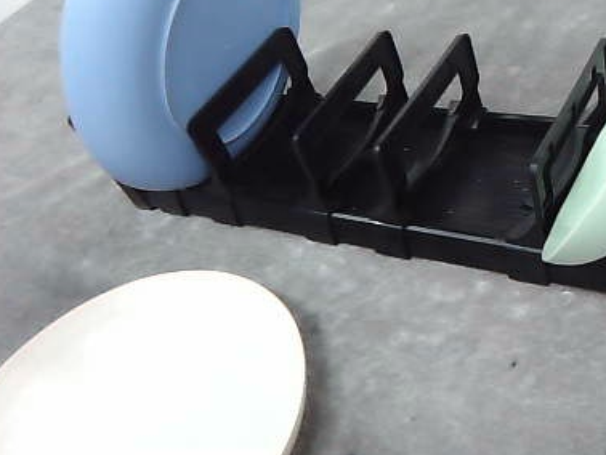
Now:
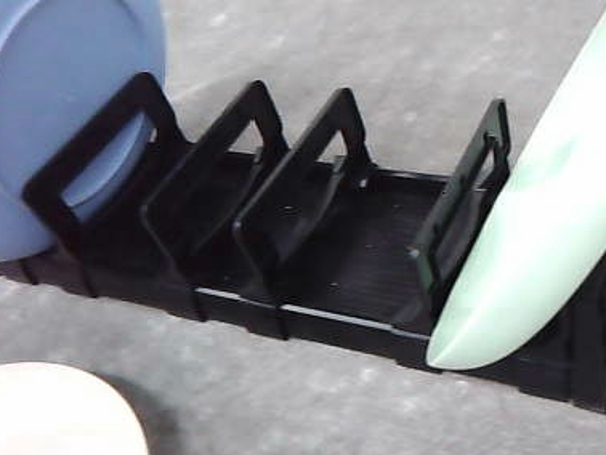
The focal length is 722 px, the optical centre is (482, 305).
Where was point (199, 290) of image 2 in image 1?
[335, 215]
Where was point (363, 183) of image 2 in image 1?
[474, 125]
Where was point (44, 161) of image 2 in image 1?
[205, 100]
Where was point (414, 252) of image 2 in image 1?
[532, 166]
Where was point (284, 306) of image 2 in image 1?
[409, 227]
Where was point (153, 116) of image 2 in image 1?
[289, 68]
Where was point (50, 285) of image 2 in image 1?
[200, 216]
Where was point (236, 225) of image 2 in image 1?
[375, 149]
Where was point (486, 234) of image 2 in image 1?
[594, 157]
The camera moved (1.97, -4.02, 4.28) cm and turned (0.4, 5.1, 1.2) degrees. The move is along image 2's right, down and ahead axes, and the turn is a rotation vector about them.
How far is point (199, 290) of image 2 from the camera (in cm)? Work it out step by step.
In image 1: (335, 215)
Lens distortion: small
Without the rotation = (335, 215) rotated by (-0.4, -5.1, -1.2) degrees = (265, 222)
Parallax in y = 222 − 290 = -68 px
Pixels from centre = 222 − 305 = -83 px
Depth = (focal length × move down − pixels from centre × move ahead) ÷ parallax = (722 × (-4.02) − (-83) × 4.28) ÷ (-68) = (-2902.44 − (-355.24)) ÷ (-68) = -2547.2 ÷ (-68) = 37.5 cm
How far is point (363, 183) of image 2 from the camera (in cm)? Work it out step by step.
In image 1: (474, 125)
Lens distortion: small
Without the rotation = (474, 125) rotated by (-0.4, -5.1, -1.2) degrees = (406, 130)
Parallax in y = 130 − 183 = -53 px
Pixels from centre = 130 − 305 = -175 px
Depth = (focal length × move down − pixels from centre × move ahead) ÷ parallax = (722 × (-4.02) − (-175) × 4.28) ÷ (-53) = (-2902.44 − (-749)) ÷ (-53) = -2153.44 ÷ (-53) = 40.6 cm
